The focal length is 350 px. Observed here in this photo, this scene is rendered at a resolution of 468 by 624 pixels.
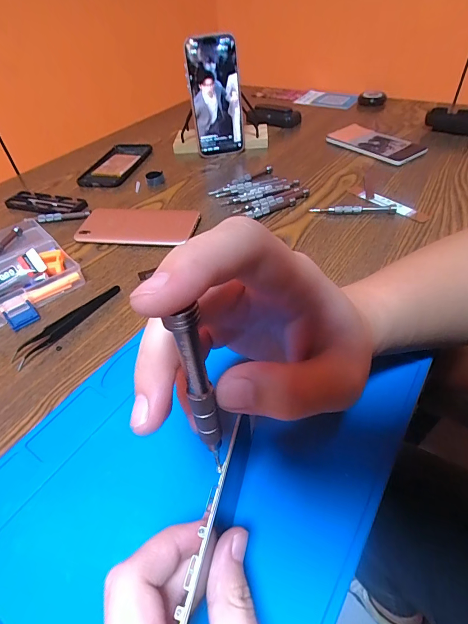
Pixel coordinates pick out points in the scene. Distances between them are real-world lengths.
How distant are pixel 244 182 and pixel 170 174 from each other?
0.452ft

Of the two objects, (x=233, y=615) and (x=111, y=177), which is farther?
(x=111, y=177)

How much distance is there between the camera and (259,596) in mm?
183

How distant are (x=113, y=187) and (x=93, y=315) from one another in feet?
0.948

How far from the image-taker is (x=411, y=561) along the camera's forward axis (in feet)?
1.370

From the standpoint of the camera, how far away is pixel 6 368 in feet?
1.019

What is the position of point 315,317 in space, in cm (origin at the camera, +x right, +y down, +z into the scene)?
(3.5, 0.2, 15.2)

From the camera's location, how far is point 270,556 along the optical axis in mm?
199

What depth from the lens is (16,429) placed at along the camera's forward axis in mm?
269

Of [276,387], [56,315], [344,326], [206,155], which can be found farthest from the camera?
[206,155]

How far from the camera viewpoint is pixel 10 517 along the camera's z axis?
0.734 ft

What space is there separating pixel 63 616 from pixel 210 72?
2.116 ft

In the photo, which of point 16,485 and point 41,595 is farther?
point 16,485

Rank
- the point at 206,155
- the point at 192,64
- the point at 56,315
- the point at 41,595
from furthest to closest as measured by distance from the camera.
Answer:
the point at 206,155 > the point at 192,64 > the point at 56,315 > the point at 41,595

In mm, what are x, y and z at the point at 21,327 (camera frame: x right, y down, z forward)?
(-211, 16, 345)

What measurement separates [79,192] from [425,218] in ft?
1.667

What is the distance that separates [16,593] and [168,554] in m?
0.117

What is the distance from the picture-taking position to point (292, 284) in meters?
0.139

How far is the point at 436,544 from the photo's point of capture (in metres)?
0.417

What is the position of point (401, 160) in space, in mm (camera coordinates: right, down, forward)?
(256, -232, 533)

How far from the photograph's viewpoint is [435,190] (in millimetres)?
470

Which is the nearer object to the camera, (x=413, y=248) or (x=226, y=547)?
(x=226, y=547)

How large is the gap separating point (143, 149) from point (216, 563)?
673mm
